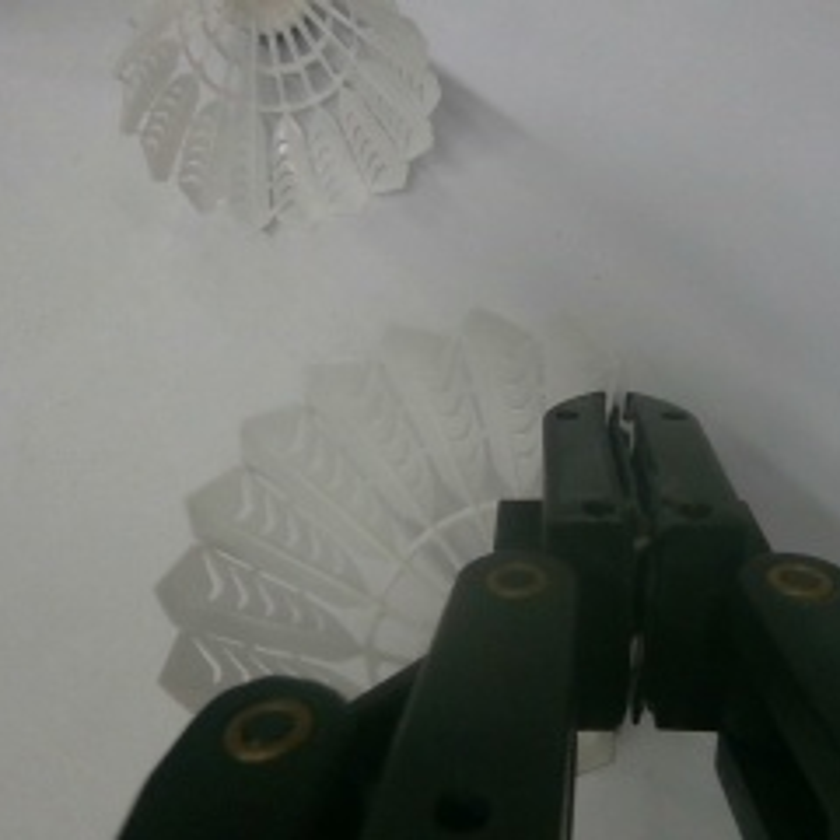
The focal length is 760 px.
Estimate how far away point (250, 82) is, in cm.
18.8
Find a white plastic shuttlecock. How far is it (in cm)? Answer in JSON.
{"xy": [278, 89], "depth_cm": 19.2}
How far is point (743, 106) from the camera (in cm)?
19.0
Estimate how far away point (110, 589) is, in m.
0.162
